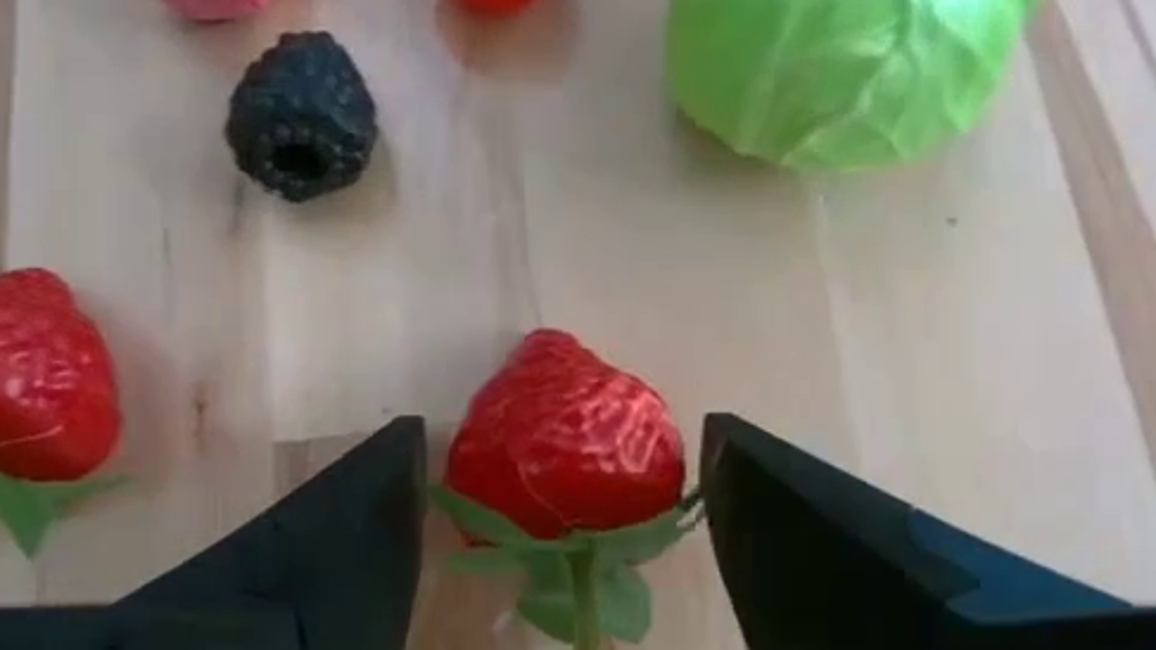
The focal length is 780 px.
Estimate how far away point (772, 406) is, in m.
0.121
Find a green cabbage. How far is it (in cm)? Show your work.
Location: (855, 5)
Edge pixels: (668, 28), (1021, 28)
Size in pixels = 1021 - 668 = 353 px
Actual size ≈ 4.6 cm
Distance = focal length · actual size / size in pixels = 780 · 4.6 / 353 = 10.2 cm
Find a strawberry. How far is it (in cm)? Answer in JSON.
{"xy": [563, 437], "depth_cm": 9.3}
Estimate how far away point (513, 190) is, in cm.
12.9
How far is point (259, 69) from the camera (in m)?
0.117
